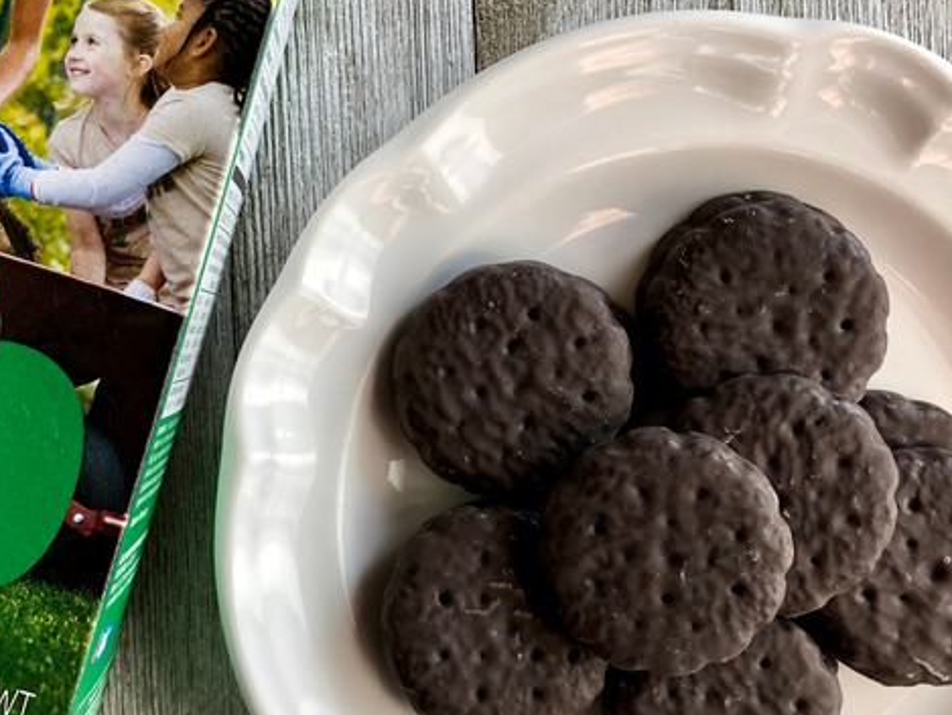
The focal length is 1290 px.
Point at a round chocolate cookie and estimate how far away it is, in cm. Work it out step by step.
Pixel: (664, 551)
Edge pixels: (563, 480), (768, 622)
Apparent size = sqrt((768 - 563)^2 + (622 - 480)^2) = 249 px
Real size ≈ 4.5 cm
Distance from the camera = focal length * real size / apparent size = 1290 * 4.5 / 249 = 23.3 cm
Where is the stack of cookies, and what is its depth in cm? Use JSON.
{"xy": [695, 514], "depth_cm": 23.0}
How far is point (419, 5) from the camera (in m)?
0.274
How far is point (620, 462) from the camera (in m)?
0.234
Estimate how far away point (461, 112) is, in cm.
24.3
